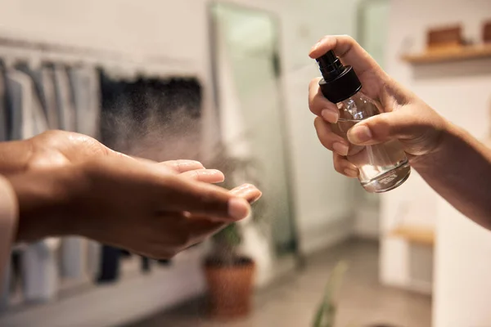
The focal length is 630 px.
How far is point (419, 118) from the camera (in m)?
0.583
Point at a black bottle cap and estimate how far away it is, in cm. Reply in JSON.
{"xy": [337, 78], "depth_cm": 55.1}
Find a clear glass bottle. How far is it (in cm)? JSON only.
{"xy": [352, 112], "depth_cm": 57.6}
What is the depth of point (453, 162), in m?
0.630
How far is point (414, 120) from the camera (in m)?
0.576
